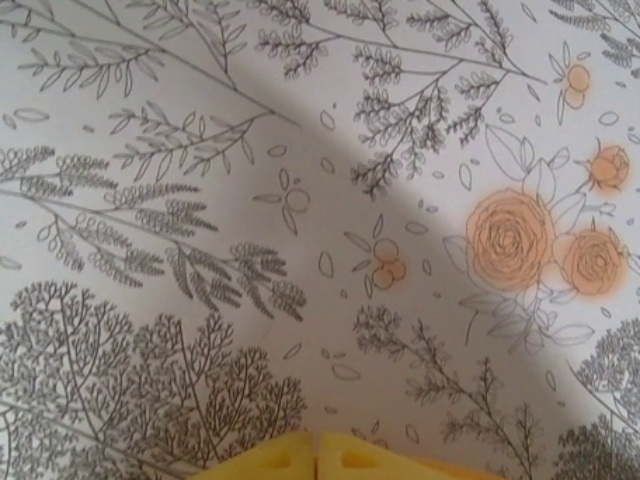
> How far does the camera sit from the surface at (376, 11)? Report lengths in m.
0.195 m
> Tell me whether the surface at (447, 226) is closer to the camera than the surface at (192, 461).
No
> In three-dimensional space, how far apart are the surface at (411, 390) and the surface at (96, 479)? Report lengths in m.
0.111 m
> whats closer to the camera the surface at (128, 226) or the surface at (585, 440)
The surface at (128, 226)
> Tell me which of the surface at (96, 479) and the surface at (411, 390) is more distant from the lens.
The surface at (411, 390)
> What's the length of the vector from the surface at (376, 11) to the surface at (128, 226)? Report lengths in m.
0.113 m
> How far from the surface at (192, 461) is the surface at (585, 440)? Report lengths in m.
0.159 m
